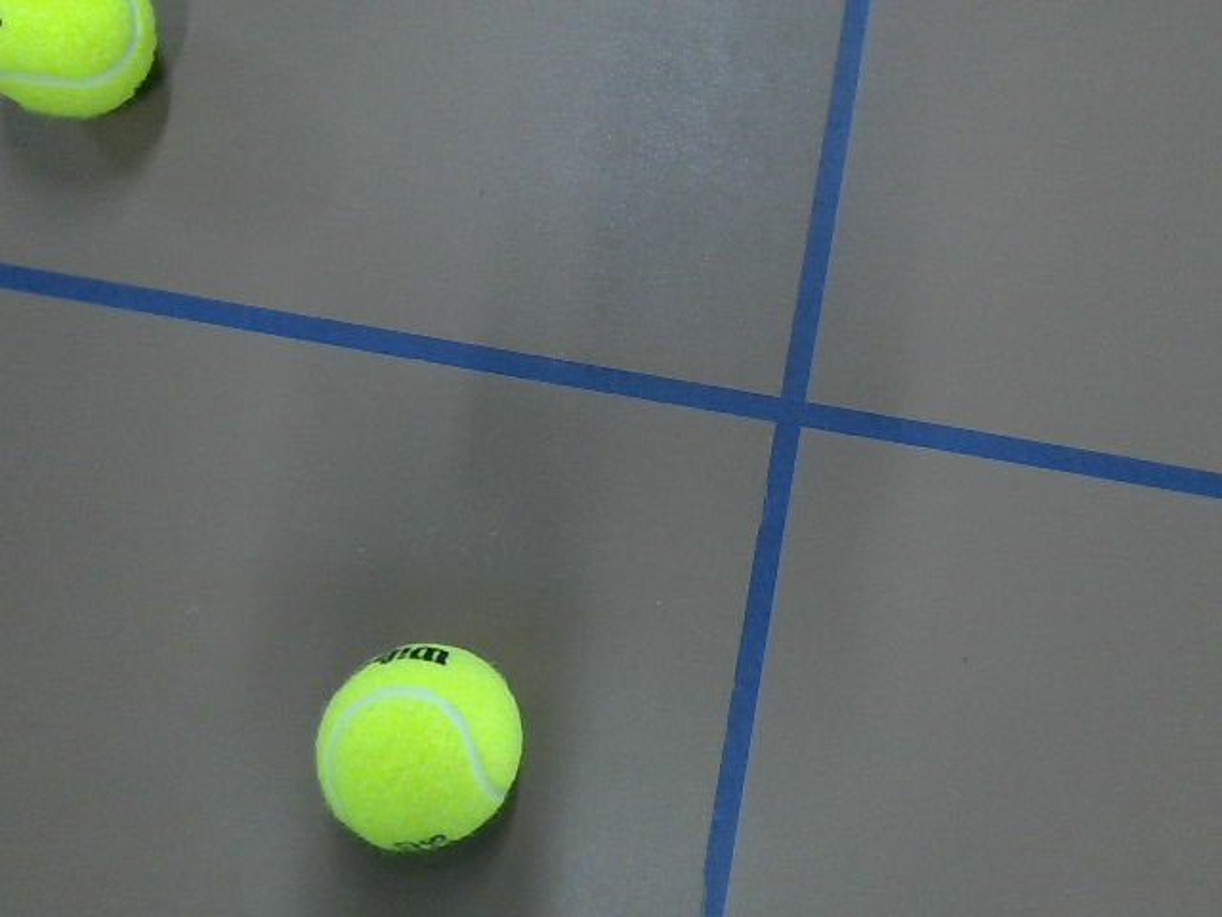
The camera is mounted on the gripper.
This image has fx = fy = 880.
The ball at pixel (417,749) has a width of 0.067 m.
